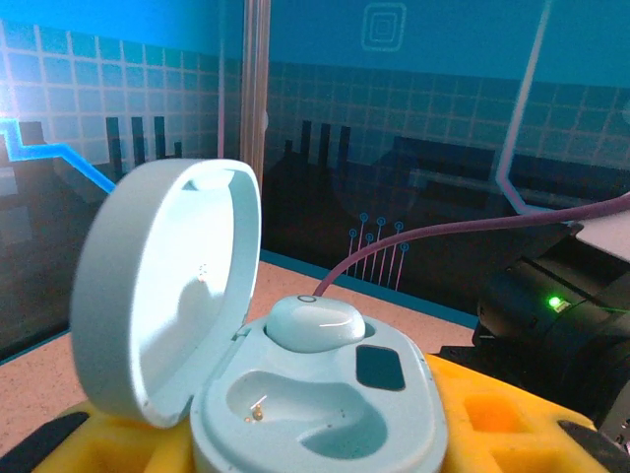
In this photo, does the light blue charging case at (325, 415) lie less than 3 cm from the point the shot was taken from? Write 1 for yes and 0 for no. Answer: 0
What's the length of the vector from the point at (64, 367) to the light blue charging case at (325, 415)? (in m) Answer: 0.551 m
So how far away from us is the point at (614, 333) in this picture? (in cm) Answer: 16.2 cm
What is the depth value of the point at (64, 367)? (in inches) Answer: 19.1 in
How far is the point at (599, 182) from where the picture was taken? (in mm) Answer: 576 mm
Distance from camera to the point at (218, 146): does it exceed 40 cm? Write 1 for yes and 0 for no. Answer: 1
